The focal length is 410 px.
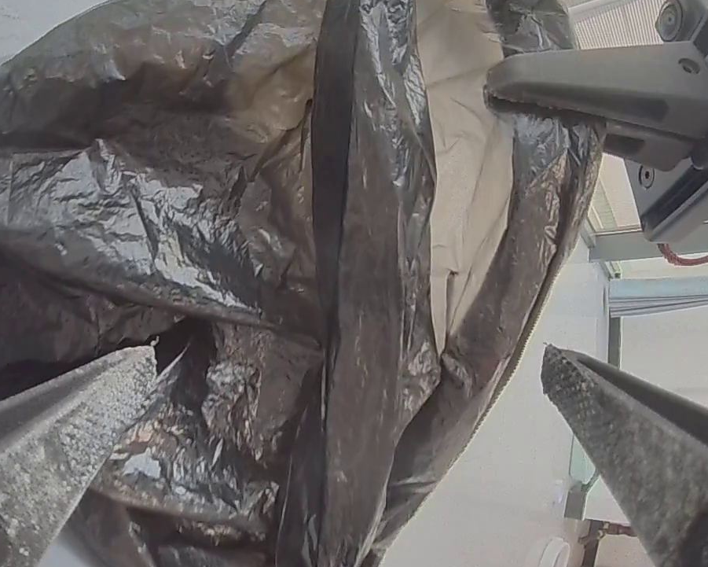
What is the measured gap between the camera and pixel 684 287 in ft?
7.811

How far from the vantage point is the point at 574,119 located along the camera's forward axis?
0.108 meters

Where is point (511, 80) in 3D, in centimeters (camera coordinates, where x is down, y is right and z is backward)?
(-5.5, 4.6, -10.2)

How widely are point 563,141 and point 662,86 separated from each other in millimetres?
35

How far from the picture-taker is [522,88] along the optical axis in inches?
4.03

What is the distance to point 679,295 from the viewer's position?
240.4cm

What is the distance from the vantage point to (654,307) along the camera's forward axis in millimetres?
2522

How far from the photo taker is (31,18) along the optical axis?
249 millimetres

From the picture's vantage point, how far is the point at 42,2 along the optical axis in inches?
9.89

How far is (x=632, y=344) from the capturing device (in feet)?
9.293

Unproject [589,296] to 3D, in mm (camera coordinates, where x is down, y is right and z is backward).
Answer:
(132, 1294, -2145)

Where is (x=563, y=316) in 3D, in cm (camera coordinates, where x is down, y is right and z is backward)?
(16.9, 85.0, -162.7)

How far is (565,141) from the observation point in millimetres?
109
